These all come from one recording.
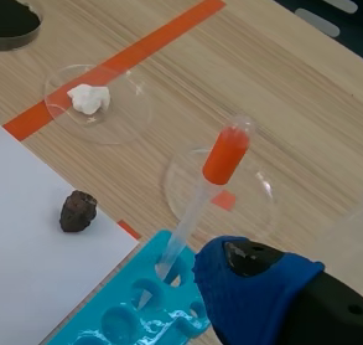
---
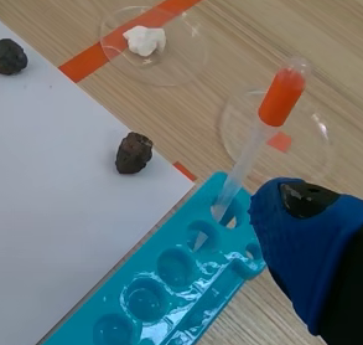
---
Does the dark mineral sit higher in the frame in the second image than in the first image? yes
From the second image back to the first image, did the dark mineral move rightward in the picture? no
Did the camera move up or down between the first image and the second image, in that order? down
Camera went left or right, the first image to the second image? left
